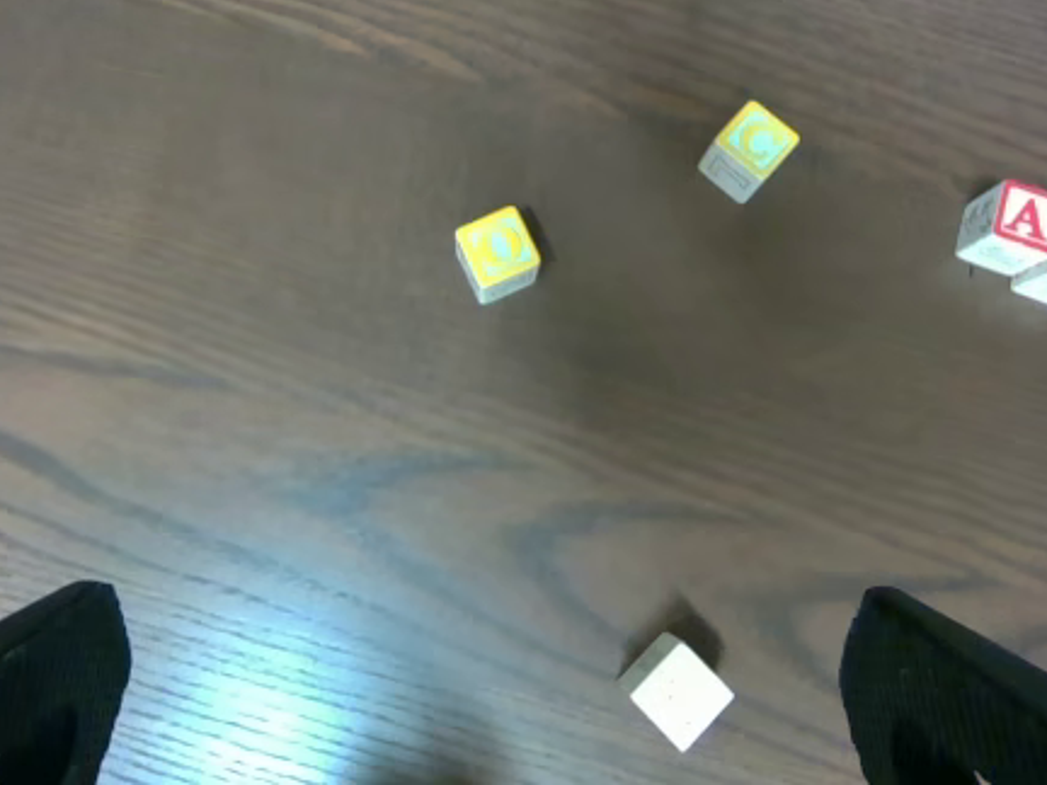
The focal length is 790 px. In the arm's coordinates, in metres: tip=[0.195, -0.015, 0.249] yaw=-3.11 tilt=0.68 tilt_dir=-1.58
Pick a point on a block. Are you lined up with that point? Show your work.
Block: pixel (674, 686)
Spot straight below the gripper: (458, 557)
Gap right in the image ≈ 0.086 m
Gap up in the image ≈ -0.050 m
Image right, in the arm's axes = (cos(yaw), sin(yaw)) = (cos(-3.11), sin(-3.11)) = (-1.000, -0.032)
Image up, in the arm's axes = (-sin(yaw), cos(yaw)) = (0.032, -1.000)
Move = gap right × image right + gap up × image up = 0.086 × (-1.000, -0.032) + (-0.050) × (0.032, -1.000) = (-0.088, 0.047) m
New position = tip + move = (0.195, -0.015) + (-0.088, 0.047) = (0.107, 0.032) m
Distance to move = √((-0.088)² + 0.047²) = 0.100 m
Lined up (within 0.02 m)? 0.100 ≥ 0.02, so no
